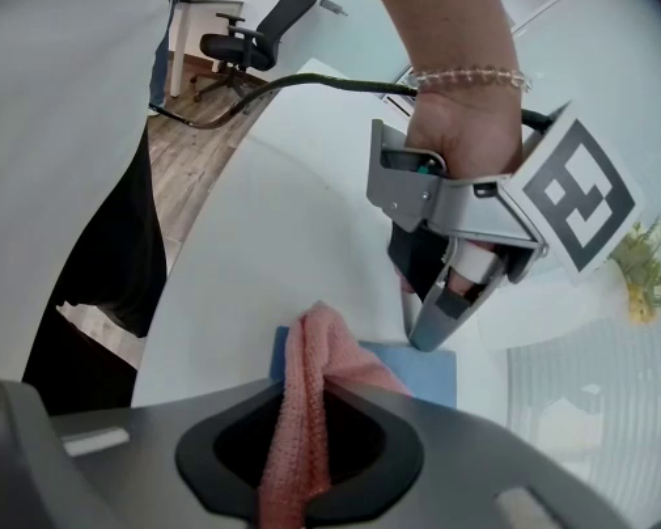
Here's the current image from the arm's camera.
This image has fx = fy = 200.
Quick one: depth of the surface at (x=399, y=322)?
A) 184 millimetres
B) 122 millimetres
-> A) 184 millimetres
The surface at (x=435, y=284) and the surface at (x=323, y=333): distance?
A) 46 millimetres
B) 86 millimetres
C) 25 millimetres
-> B) 86 millimetres
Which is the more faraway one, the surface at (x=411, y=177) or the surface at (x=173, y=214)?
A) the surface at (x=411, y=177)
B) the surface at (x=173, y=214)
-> B) the surface at (x=173, y=214)
